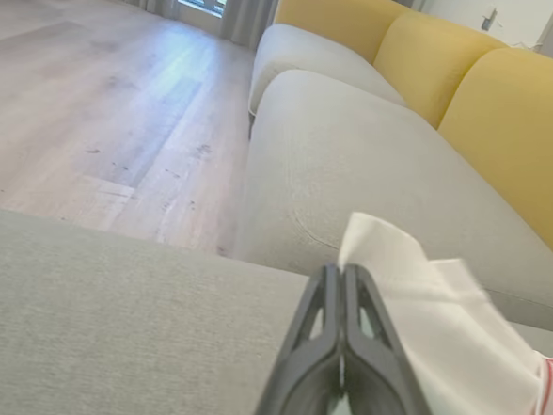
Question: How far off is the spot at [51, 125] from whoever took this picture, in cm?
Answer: 139.4 centimeters

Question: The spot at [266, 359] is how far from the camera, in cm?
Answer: 30.5 centimeters

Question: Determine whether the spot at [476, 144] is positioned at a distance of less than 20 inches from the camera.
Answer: no

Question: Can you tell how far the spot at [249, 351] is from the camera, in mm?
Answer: 307 millimeters

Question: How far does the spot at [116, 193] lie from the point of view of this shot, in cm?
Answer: 117.6 centimeters

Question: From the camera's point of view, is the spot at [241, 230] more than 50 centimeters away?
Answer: yes

